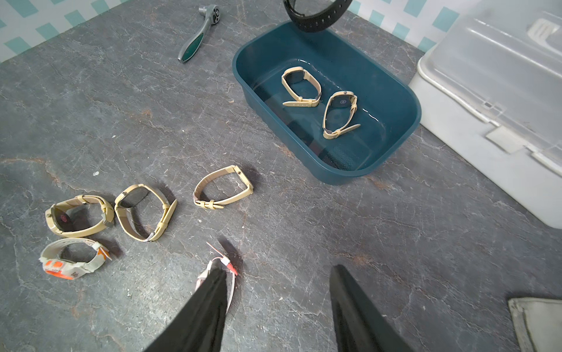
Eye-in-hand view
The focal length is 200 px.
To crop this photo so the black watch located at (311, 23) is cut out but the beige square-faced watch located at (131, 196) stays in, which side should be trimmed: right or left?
Right.

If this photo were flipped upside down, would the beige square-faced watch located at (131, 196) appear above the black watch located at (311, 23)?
Yes.

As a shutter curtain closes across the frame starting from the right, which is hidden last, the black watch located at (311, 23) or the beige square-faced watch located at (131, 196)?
The beige square-faced watch.

